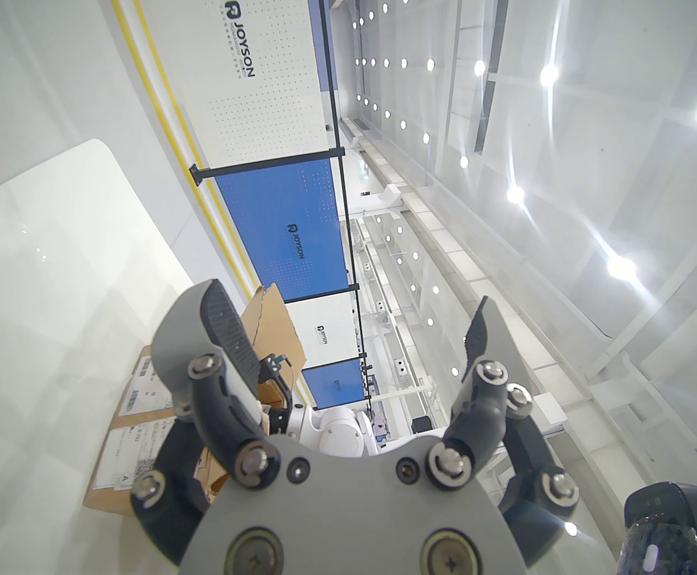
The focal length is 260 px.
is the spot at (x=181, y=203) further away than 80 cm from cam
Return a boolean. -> True
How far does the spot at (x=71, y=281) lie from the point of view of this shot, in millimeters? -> 327 mm
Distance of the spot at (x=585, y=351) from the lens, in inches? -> 271.5 in
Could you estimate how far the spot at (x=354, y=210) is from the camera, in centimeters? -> 1153.4 cm
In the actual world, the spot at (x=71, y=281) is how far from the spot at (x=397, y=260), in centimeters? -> 1124.4 cm
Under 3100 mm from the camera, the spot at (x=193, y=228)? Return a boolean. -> True
